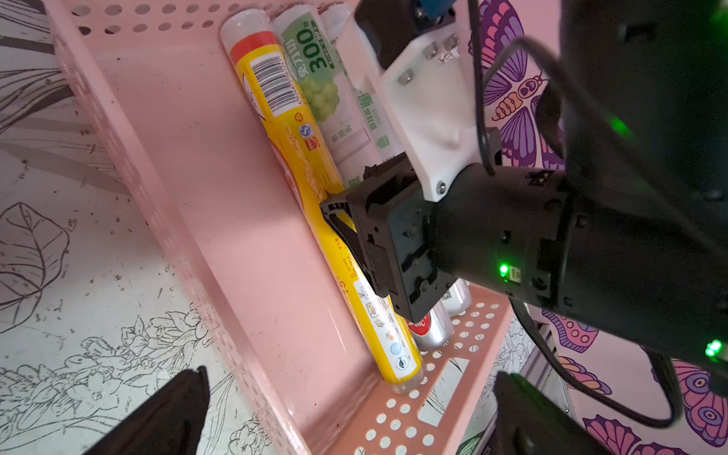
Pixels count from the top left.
Query: Depth of the surface at column 375, row 424 from the viewer (meters)? A rough figure will do.
Result: about 0.25m
Query: Find the depth of the surface at column 175, row 186. Use meters. A rough figure will do.
Result: about 0.19m
Query: In terms of distance from the camera, does the surface at column 382, row 94 exceed the surface at column 560, row 400? True or false?
Result: false
Query: Please report the distance between the lens and the surface at column 443, row 77. Use meters. A rough figure will do.
Result: about 0.12m
Query: What's the camera's distance to the surface at column 114, row 284 (meters)? A rough figure will do.
Result: about 0.17m
Query: How far does the camera sit from the surface at column 219, row 360 (meters)? A rough figure will do.
Result: about 0.20m
Query: What's the straight distance from the surface at column 375, row 424 over to the surface at column 219, row 360 (meters)? A rough figure will do.
Result: about 0.13m
Query: Work out how far the surface at column 114, row 284 is from the surface at column 443, row 77. Use meters. A rough figure will do.
Result: about 0.20m
